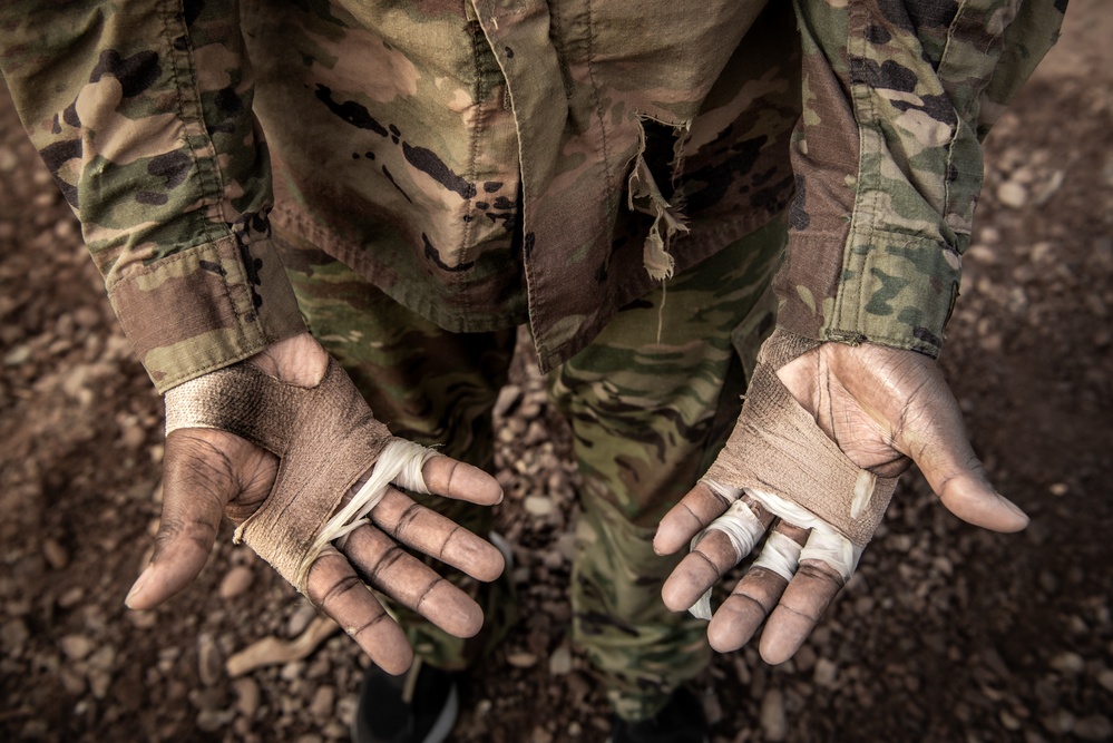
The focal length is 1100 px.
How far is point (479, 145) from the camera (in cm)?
63.8
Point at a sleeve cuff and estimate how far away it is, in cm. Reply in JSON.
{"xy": [206, 309], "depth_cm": 64.0}
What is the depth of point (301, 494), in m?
0.66
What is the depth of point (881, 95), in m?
0.64
